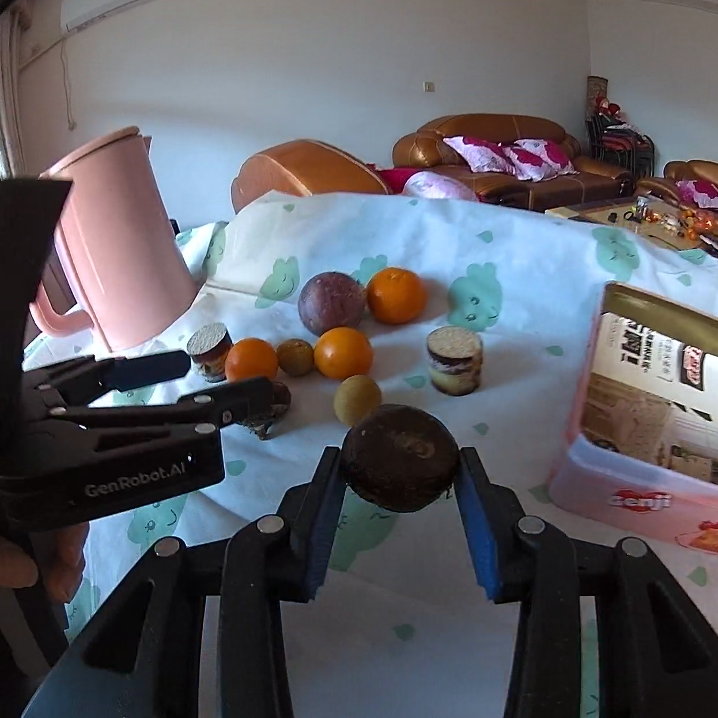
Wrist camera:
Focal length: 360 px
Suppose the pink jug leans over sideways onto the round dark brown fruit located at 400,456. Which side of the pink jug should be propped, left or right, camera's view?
Right

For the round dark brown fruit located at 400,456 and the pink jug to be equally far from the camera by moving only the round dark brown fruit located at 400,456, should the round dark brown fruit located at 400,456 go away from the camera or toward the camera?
Away from the camera

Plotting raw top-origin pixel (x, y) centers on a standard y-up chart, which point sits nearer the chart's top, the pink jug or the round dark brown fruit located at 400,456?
The round dark brown fruit

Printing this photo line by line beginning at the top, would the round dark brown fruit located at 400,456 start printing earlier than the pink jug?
No

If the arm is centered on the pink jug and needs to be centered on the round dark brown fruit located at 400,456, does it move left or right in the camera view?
Right

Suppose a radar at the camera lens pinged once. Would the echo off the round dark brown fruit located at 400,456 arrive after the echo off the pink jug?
No

